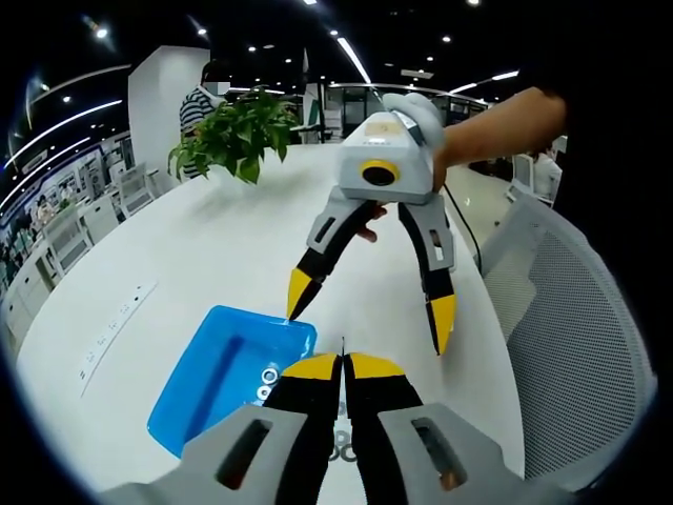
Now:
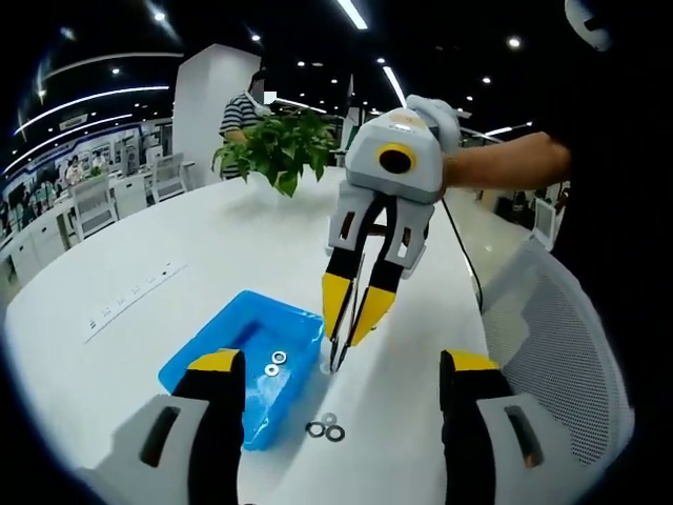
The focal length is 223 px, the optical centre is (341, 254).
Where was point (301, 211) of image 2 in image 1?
[270, 196]
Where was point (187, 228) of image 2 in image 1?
[155, 241]
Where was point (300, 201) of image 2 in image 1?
[266, 186]
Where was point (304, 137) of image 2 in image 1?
[260, 118]
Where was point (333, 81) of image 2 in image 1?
[287, 61]
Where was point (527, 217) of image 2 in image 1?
[504, 168]
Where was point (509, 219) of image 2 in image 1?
[484, 172]
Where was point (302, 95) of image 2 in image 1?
[257, 80]
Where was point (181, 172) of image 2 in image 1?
[146, 181]
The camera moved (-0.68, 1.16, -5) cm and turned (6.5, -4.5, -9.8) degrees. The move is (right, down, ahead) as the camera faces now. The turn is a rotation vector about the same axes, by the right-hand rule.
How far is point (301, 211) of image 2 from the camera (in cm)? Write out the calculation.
Match in image 1: (270, 196)
Lens distortion: small
Without the rotation = (270, 196) rotated by (-6.5, 4.5, 9.8) degrees = (299, 214)
Disparity in y = 214 - 211 = 3 px, too small to triangulate
Depth ≈ 71.3 cm
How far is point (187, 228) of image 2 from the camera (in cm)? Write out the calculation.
Match in image 1: (155, 241)
Lens distortion: too large to triangulate
Depth ≈ 53.4 cm
